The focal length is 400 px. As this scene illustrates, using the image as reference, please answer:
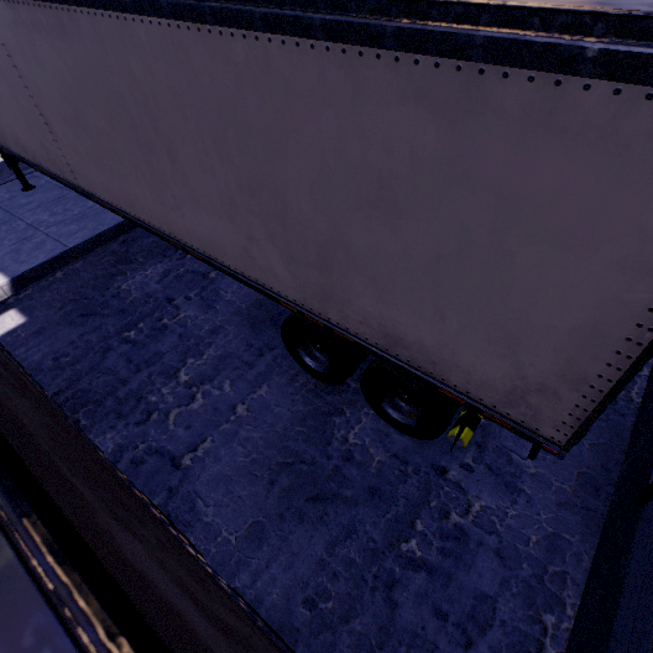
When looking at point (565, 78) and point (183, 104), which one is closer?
point (565, 78)

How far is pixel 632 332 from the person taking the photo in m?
2.23

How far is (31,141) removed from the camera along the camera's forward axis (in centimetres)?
671

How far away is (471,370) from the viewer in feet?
10.7

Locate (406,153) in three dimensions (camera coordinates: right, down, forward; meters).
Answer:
(0.50, -1.07, 2.46)

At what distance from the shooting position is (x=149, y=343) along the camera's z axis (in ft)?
19.9

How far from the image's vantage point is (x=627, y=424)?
4591mm

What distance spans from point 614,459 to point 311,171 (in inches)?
174

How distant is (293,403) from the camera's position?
202 inches

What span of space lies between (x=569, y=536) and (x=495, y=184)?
11.7ft

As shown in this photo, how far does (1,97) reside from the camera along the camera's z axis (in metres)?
6.32

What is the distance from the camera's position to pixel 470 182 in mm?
2310

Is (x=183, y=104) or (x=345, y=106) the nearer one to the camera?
(x=345, y=106)

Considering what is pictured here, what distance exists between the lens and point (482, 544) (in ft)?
12.6

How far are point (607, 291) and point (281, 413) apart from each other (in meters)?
3.80

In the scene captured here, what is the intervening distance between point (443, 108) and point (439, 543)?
12.4ft

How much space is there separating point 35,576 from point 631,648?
9.31 feet

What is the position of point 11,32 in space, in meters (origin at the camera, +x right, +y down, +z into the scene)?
(-3.76, -3.51, 4.80)

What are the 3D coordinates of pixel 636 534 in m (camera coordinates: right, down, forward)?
(2.10, 1.41, 2.65)

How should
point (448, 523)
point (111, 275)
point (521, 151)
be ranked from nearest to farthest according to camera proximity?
point (521, 151)
point (448, 523)
point (111, 275)

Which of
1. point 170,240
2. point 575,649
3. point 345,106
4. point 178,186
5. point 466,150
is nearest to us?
point 466,150

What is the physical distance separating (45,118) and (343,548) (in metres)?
6.92

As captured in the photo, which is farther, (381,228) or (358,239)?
(358,239)
